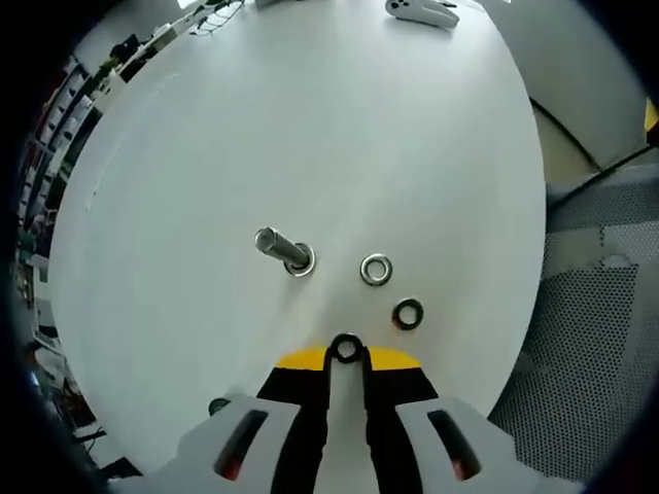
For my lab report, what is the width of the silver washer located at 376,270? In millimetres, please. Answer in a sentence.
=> It's about 20 millimetres across.
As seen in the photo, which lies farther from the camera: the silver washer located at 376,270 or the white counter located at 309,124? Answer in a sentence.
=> The white counter lies farther out.
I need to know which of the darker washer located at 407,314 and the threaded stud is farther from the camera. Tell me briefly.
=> Probably the darker washer.
